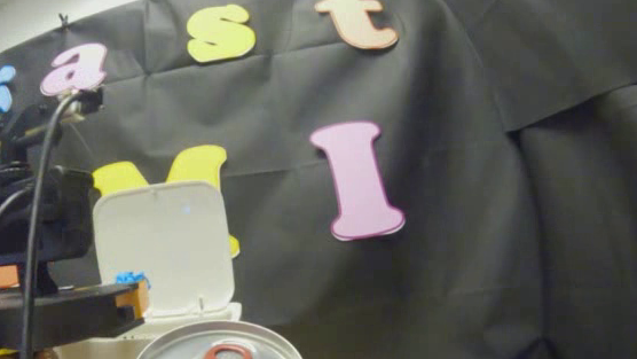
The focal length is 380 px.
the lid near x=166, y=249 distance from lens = 45.3 centimetres
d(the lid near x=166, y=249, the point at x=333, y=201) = 43.0 centimetres
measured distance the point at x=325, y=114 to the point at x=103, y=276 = 64.8 centimetres
